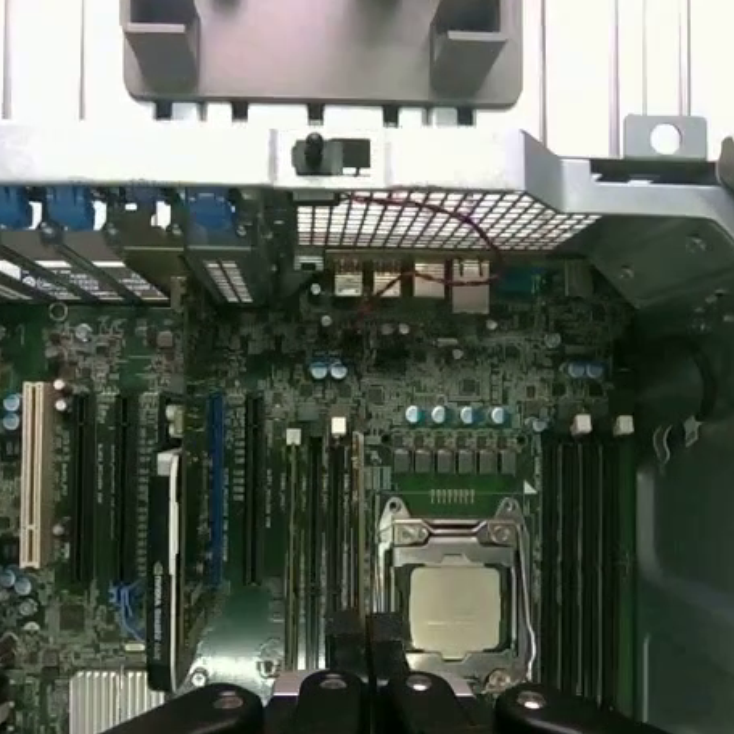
Would you mind estimating how wide the CPU at (454, 609) is?
A. 0.207 meters B. 0.450 meters C. 0.044 meters D. 0.095 meters
Answer: C.
Give me the range from the camera to the CPU at (454, 609).
A. 0.163 meters B. 0.558 meters C. 0.088 meters D. 0.302 meters
Answer: D.
